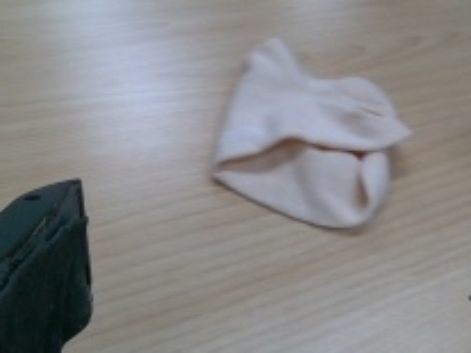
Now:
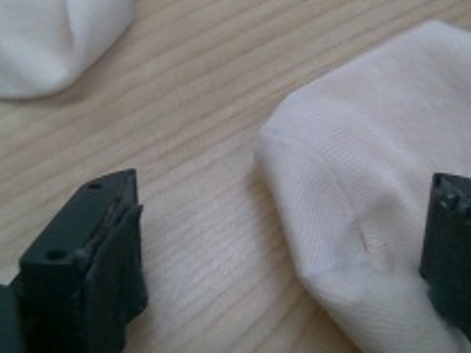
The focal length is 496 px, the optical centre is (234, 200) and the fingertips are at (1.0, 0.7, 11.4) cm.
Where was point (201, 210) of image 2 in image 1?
[441, 308]
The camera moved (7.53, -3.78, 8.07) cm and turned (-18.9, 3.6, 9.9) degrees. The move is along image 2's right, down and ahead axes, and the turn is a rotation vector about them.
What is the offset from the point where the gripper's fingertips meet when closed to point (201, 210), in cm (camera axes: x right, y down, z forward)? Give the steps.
Same point in image 1: (441, 308)
Lens distortion: small
Without the rotation = (441, 308) rotated by (18.9, -3.6, -9.9) degrees = (405, 109)
Disparity in x = 405 − 201 = 204 px
Pixels from centre = 405 − 234 = 171 px
Depth = (focal length × move right − pixels from centre × move ahead) ÷ disparity = (496 × 7.53 − 171 × 8.07) ÷ 204 = (3734.88 − 1379.97) ÷ 204 = 2354.91 ÷ 204 = 11.5 cm
Right of the camera = (x − centre x) × depth ÷ focal length = (201 − 234) × 11.5 ÷ 496 = -0.8 cm
Down from the camera = (y − centre y) × depth ÷ focal length = (210 − 200) × 11.5 ÷ 496 = 0.2 cm
Offset = (right, down, depth) − fingertips = (-0.8, 0.2, 11.5) − (1.0, 0.7, 11.4) = (-1.8, -0.5, 0.1) cm
Is that point where the fingertips would close? yes
